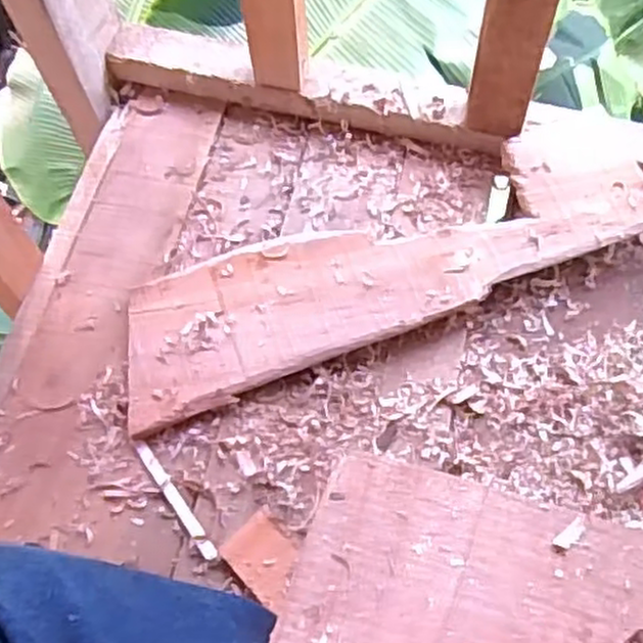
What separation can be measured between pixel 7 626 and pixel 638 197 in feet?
1.80

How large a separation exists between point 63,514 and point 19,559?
22.2 cm

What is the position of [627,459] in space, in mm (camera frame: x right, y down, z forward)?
(235, 106, 569)

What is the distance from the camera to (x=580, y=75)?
6.858ft

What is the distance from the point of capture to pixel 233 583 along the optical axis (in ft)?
1.81

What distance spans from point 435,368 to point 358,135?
0.800ft

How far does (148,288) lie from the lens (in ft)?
2.09

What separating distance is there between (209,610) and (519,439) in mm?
288

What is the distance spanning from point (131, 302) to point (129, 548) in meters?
0.19

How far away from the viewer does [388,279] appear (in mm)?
613

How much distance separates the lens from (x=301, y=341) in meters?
0.60

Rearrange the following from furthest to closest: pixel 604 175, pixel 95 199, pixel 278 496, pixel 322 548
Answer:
pixel 95 199 > pixel 604 175 > pixel 278 496 > pixel 322 548

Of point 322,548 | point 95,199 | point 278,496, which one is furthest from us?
point 95,199

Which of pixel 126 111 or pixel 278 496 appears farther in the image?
pixel 126 111

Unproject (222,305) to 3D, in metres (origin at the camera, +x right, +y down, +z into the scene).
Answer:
(-0.080, -0.014, 0.619)

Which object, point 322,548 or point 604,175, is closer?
point 322,548

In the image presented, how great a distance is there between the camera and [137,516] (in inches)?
22.80

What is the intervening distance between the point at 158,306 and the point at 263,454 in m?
0.15

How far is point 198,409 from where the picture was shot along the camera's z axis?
594mm

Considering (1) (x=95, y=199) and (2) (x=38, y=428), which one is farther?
(1) (x=95, y=199)

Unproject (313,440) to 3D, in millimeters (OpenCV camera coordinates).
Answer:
(-6, 93, 594)

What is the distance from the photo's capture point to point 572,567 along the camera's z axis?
0.39m

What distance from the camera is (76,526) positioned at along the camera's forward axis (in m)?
0.58
